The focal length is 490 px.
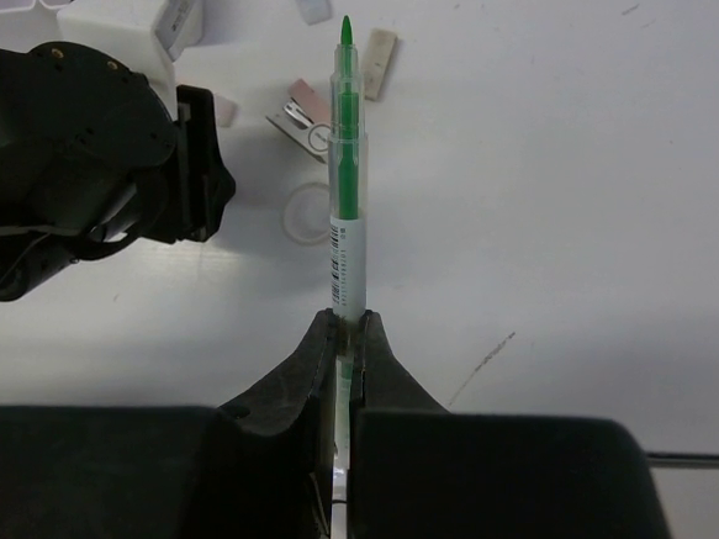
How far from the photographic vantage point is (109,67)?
188 millimetres

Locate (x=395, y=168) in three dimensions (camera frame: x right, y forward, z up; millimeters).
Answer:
(28, 381, 80)

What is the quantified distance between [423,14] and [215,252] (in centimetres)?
25.6

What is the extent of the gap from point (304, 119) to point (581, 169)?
0.704ft

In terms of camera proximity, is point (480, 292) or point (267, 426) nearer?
point (267, 426)

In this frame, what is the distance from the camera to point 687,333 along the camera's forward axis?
0.35m

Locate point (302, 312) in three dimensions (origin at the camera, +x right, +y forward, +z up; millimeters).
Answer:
(-45, 390, -34)

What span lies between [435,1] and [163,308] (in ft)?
1.10

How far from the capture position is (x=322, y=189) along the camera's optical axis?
0.39 metres

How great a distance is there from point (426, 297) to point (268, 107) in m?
0.20

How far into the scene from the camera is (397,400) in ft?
0.27

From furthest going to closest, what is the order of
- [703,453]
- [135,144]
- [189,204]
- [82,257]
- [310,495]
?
[703,453], [189,204], [82,257], [135,144], [310,495]

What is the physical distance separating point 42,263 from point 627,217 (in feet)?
1.21

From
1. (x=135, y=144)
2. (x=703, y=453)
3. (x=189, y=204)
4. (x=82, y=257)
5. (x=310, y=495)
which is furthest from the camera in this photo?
(x=703, y=453)

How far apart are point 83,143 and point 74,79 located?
0.03 m

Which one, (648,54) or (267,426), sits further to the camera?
(648,54)

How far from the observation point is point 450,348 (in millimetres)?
373

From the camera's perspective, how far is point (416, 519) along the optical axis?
0.097ft

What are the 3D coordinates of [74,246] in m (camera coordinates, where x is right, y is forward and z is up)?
(-0.131, 0.224, 0.011)

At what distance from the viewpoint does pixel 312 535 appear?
0.249 ft

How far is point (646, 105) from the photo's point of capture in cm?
35.5

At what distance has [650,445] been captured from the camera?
0.35 metres

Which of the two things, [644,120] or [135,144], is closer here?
[135,144]
